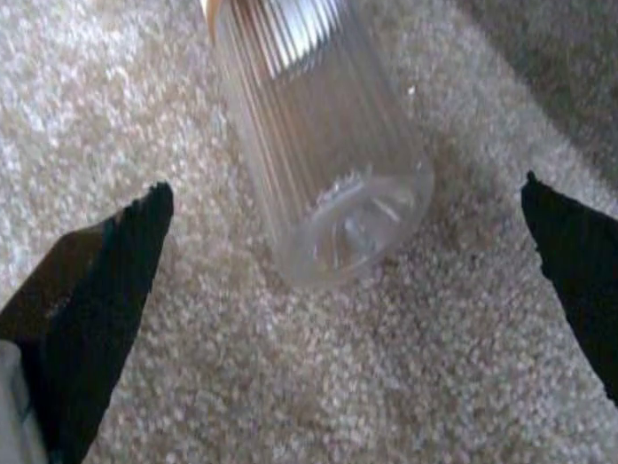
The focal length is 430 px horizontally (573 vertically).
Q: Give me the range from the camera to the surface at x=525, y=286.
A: Depth: 0.163 metres.
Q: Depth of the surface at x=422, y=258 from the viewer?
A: 0.161 metres, roughly.
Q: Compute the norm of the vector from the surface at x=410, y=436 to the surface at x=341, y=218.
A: About 0.056 metres, straight-line.
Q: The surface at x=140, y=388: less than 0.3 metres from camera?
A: Yes.
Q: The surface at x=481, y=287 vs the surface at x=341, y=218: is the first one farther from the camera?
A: Yes.
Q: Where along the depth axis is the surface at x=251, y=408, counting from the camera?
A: The surface at x=251, y=408 sits about 0.135 metres away.
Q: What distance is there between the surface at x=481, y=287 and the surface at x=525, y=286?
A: I get 0.018 metres.
